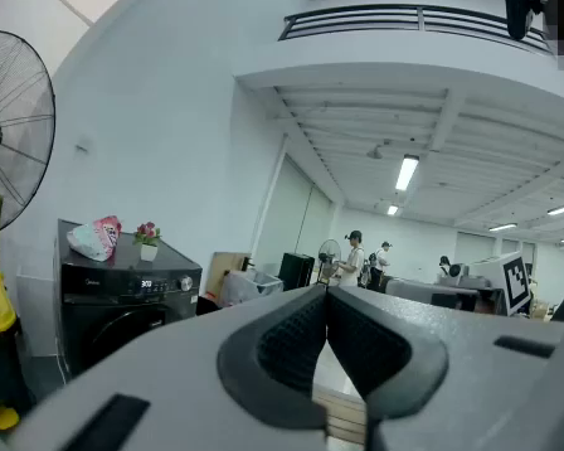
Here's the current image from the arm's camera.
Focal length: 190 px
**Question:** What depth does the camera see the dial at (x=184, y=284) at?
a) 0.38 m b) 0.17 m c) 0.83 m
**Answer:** c

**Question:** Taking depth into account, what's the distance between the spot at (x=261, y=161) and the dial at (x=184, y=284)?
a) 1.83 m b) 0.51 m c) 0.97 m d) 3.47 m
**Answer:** a

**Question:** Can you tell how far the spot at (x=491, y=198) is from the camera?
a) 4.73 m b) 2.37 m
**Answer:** b

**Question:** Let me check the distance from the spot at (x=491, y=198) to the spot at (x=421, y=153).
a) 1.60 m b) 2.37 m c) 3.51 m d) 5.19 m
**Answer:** b

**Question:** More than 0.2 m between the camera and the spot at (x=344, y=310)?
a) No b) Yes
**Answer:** a

